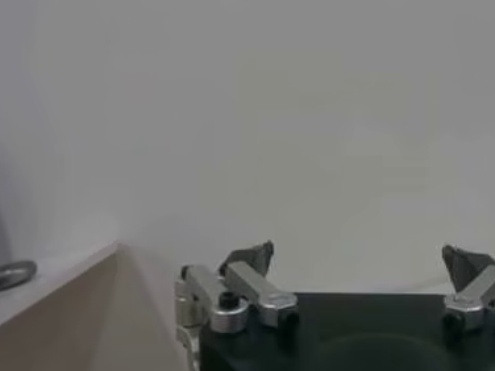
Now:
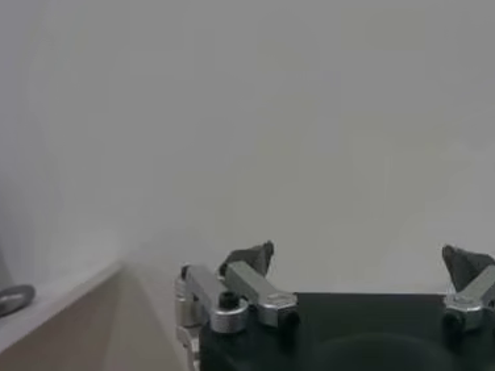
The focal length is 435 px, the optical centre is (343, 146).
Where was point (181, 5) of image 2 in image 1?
out of view
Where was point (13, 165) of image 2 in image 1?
[19, 144]
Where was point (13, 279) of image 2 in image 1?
[16, 252]
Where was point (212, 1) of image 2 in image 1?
out of view
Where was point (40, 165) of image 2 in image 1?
[44, 145]
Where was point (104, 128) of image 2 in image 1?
[108, 113]
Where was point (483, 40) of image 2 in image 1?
[481, 46]
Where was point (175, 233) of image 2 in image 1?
[173, 218]
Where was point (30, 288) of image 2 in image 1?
[32, 264]
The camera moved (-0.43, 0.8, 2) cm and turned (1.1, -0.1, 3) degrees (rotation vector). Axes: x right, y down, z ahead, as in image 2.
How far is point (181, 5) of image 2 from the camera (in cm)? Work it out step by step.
Same point in image 1: out of view, so can't triangulate
Depth ≈ 63.8 cm
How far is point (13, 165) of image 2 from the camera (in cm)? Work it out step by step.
Same point in image 1: (19, 144)
Lens distortion: small
With the camera's turn undone = (19, 144) rotated by (-1.1, 0.1, -3) degrees = (21, 169)
Disparity in x = 21 - 13 = 8 px, too small to triangulate
Depth ≈ 66.2 cm
